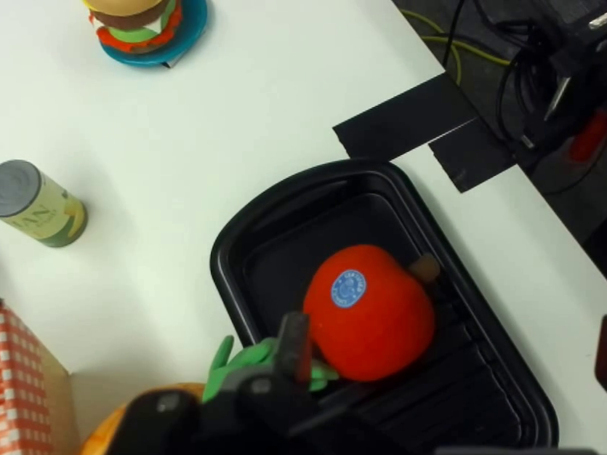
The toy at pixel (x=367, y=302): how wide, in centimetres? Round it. 7 centimetres
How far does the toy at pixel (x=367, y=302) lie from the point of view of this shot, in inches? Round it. 12 inches
